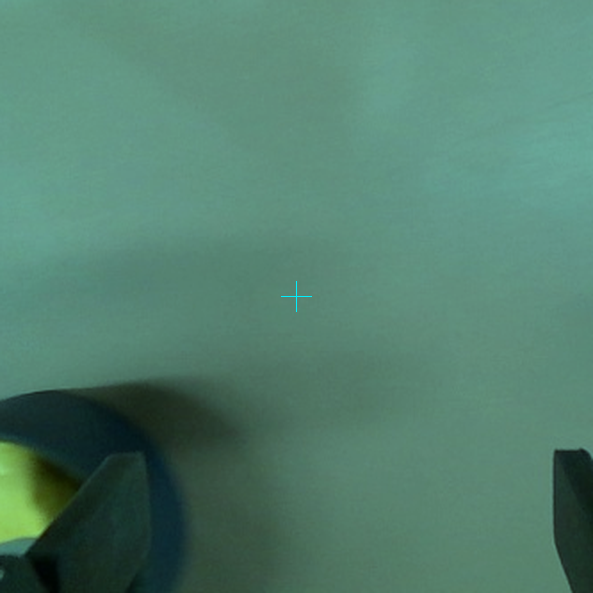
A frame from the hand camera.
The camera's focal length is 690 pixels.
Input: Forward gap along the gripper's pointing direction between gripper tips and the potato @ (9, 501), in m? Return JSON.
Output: {"result_m": 0.173}
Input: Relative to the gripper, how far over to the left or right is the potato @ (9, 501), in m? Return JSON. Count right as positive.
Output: {"right_m": -0.183}
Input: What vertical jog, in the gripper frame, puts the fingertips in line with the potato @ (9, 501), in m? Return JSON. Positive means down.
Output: {"down_m": 0.108}
